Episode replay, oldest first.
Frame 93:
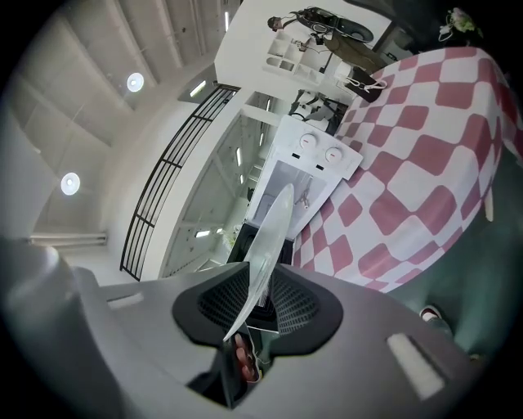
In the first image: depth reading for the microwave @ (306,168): 0.35 m.
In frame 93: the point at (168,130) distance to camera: 2.20 m.
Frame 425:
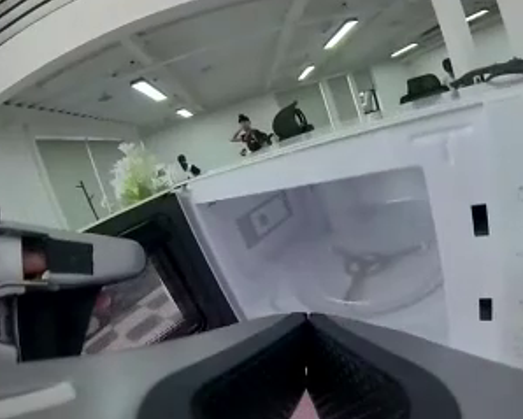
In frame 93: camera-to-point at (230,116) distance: 2.41 m.
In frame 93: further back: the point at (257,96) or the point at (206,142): The point at (257,96).
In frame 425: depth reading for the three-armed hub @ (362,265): 0.39 m.
